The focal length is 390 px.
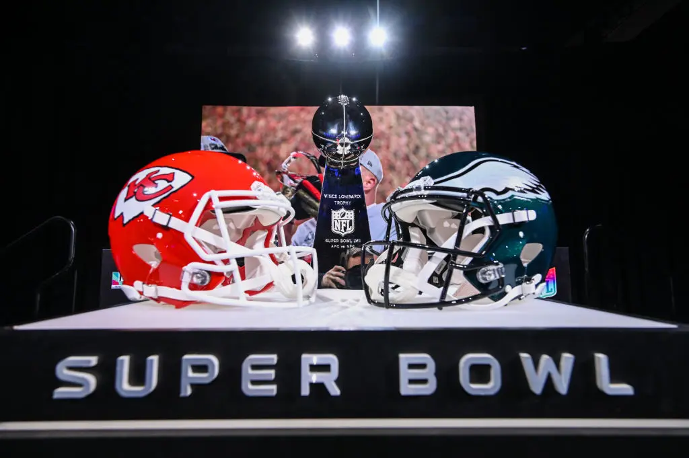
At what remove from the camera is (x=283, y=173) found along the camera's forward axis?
3094 millimetres

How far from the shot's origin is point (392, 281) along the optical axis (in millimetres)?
1209

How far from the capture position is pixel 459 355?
2.30 ft

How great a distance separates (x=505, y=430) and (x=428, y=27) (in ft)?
10.9

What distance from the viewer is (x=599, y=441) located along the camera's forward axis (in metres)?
0.63

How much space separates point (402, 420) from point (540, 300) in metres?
1.12

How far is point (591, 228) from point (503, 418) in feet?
8.85

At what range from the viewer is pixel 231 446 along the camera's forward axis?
626 mm

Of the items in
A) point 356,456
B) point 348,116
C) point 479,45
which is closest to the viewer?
point 356,456

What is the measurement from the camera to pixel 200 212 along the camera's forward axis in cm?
119

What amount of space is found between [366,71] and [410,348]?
331cm

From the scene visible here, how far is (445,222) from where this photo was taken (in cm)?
154

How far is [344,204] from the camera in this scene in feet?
8.52

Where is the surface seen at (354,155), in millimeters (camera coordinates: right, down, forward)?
(71, -500, 2643)

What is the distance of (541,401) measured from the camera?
2.21 feet

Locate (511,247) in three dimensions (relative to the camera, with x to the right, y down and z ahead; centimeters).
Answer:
(52, 6, 122)

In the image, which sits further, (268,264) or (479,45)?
(479,45)

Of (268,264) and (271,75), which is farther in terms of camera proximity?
(271,75)

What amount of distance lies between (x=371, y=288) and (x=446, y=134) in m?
2.66

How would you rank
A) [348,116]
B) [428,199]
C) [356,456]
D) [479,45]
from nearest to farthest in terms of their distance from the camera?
[356,456] → [428,199] → [348,116] → [479,45]

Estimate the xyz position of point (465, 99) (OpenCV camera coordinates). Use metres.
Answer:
(1.12, -1.20, 3.61)

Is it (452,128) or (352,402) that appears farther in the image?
(452,128)

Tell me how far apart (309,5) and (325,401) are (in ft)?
10.2
